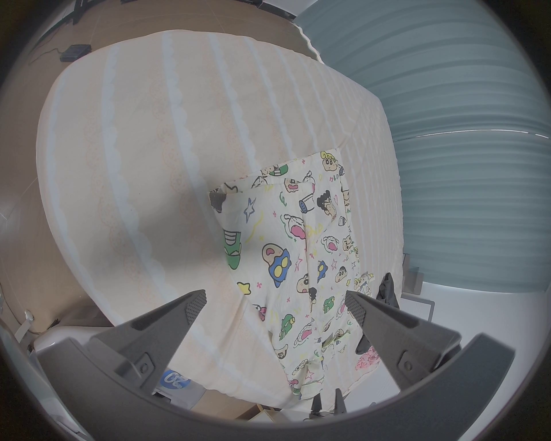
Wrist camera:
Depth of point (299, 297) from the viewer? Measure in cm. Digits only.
23.0
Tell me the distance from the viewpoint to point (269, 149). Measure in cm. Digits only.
20.5
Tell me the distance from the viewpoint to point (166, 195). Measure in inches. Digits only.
5.0
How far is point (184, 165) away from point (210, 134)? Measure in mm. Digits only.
49
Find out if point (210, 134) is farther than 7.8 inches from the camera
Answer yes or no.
no
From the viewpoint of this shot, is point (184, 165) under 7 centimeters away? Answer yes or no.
no
